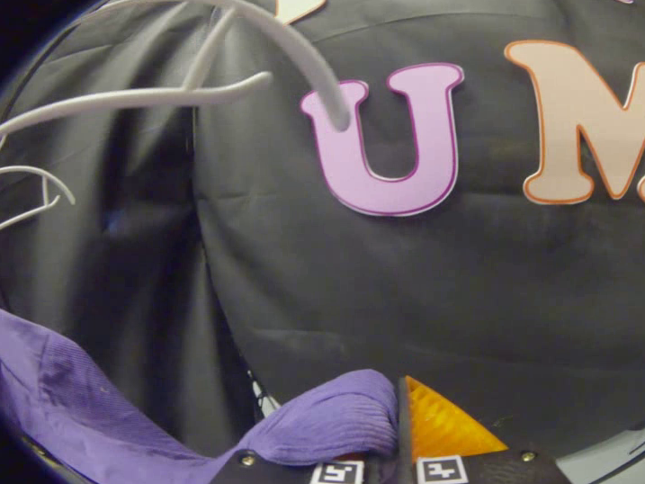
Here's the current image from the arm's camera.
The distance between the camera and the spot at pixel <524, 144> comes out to 12 inches.
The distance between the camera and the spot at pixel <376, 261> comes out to 20 inches.
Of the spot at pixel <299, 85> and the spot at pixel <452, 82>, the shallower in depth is the spot at pixel <452, 82>.
